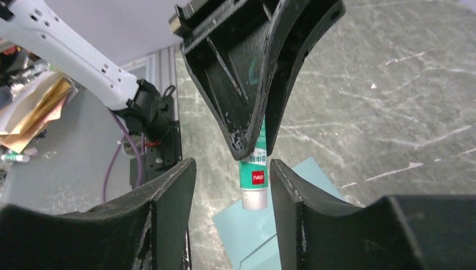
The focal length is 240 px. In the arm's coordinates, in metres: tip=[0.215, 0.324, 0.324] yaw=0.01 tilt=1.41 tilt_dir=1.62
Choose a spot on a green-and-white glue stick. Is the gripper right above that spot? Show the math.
Green-and-white glue stick: at (253, 169)
Spot straight below the gripper: (239, 174)
Offset right in the image ≈ 0.010 m
Offset up in the image ≈ 0.002 m
Image right, in the arm's axes = (cos(yaw), sin(yaw)) = (cos(0.01), sin(0.01)) = (1.000, 0.010)
Image up, in the arm's axes = (-sin(yaw), cos(yaw)) = (-0.010, 1.000)
Move = offset right × image right + offset up × image up = 0.010 × (1.000, 0.010) + 0.002 × (-0.010, 1.000) = (0.010, 0.002) m
Target = tip + move = (0.215, 0.324) + (0.010, 0.002) = (0.225, 0.326) m
Length of the move = √(0.010² + 0.002²) = 0.010 m
Lined up (within 0.02 m)? 0.010 < 0.02, so yes
